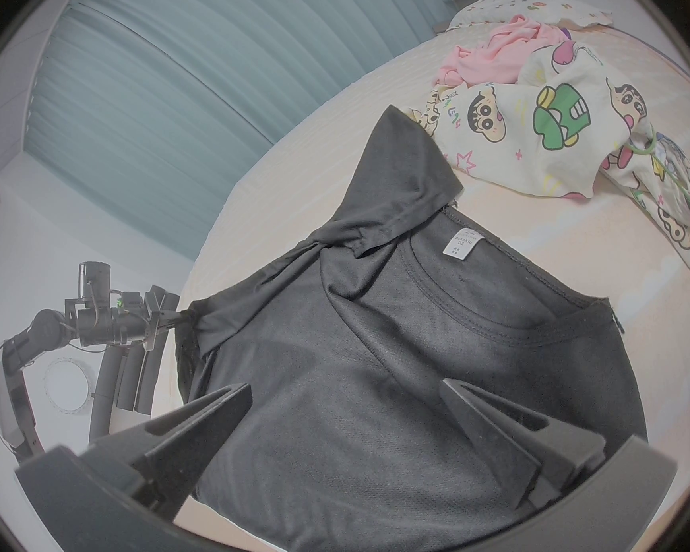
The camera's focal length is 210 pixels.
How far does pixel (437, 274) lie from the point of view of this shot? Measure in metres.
About 0.149m.
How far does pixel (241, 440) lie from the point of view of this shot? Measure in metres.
About 0.181m.
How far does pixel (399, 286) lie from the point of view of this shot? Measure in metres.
About 0.166m.
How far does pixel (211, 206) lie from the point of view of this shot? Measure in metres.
About 1.634m.
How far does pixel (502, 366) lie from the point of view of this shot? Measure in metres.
About 0.096m.
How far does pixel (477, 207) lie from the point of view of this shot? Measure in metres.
About 0.156m.
